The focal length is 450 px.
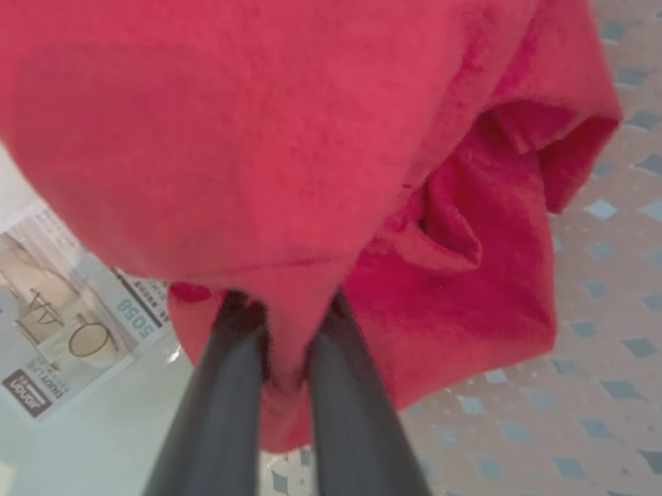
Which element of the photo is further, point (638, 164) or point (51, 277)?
point (51, 277)

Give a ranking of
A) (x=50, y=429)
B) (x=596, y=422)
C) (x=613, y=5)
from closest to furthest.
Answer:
(x=613, y=5) < (x=596, y=422) < (x=50, y=429)

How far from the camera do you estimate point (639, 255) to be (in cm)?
12.5

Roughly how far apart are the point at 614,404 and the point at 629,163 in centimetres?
6.2

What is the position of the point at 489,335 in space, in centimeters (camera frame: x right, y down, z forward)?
(4.6, 2.6, 13.8)

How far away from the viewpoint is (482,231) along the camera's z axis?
0.138 meters

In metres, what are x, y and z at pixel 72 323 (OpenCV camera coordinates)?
(-0.085, 0.025, 0.143)

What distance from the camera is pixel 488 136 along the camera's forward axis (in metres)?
0.127

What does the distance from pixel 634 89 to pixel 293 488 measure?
0.151m

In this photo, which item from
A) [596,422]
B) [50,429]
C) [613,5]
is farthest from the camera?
[50,429]

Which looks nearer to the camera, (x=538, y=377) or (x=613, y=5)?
(x=613, y=5)

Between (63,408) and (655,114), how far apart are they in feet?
0.625

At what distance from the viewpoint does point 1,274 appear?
133 mm

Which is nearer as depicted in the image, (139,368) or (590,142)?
(590,142)

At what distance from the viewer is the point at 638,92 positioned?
108 mm

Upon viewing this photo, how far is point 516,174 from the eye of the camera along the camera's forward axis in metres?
0.132

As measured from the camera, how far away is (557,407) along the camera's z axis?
0.424 ft

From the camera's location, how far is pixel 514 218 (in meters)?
0.134

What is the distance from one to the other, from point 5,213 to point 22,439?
7.5cm

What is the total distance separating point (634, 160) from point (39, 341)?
0.594 ft

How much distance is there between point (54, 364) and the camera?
14.2 cm

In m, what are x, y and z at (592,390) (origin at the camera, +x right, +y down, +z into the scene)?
(0.069, 0.038, 0.126)

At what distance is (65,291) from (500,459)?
14.1 cm
